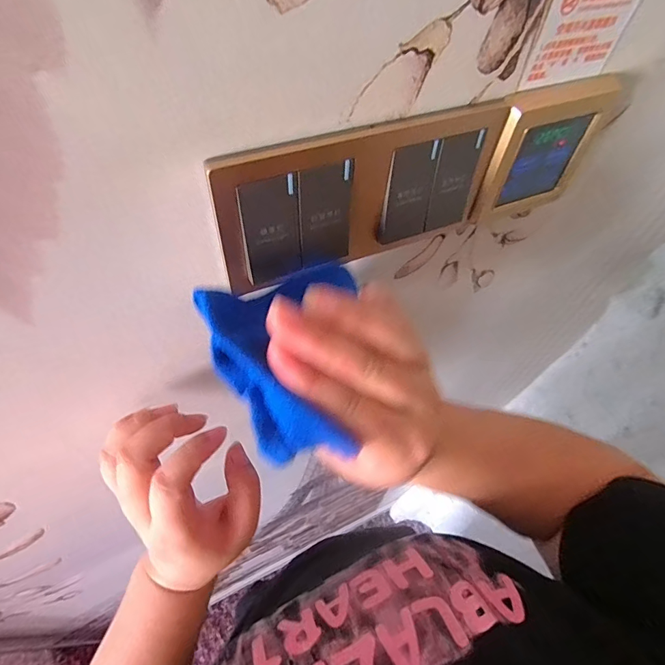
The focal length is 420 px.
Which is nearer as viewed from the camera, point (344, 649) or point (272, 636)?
point (344, 649)

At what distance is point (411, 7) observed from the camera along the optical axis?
174 mm

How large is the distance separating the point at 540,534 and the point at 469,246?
0.238m

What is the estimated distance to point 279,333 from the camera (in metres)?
0.161

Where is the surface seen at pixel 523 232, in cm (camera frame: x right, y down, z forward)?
(16.6, -8.7, 36.2)

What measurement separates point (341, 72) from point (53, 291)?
0.168 m

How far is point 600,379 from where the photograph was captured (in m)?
0.641

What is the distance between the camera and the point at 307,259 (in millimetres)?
242

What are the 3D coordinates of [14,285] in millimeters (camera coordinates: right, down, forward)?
(-143, -21, 187)

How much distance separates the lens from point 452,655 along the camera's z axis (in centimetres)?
21.1

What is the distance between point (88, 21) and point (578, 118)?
264mm

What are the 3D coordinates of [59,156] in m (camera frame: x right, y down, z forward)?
(-0.102, -0.066, 0.156)

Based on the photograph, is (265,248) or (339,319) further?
(265,248)

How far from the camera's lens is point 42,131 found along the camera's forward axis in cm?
14.7

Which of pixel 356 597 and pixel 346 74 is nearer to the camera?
pixel 346 74

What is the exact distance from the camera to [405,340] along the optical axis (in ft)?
0.612

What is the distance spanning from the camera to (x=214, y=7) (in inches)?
5.63

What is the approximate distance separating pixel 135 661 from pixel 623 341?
2.218ft

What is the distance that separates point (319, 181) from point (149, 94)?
0.085 metres

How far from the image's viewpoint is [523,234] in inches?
14.45

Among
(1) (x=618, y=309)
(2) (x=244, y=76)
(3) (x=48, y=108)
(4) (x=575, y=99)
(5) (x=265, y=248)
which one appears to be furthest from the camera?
(1) (x=618, y=309)

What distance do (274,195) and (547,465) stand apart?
0.270 meters

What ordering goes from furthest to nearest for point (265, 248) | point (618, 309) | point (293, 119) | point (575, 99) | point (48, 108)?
point (618, 309), point (575, 99), point (265, 248), point (293, 119), point (48, 108)
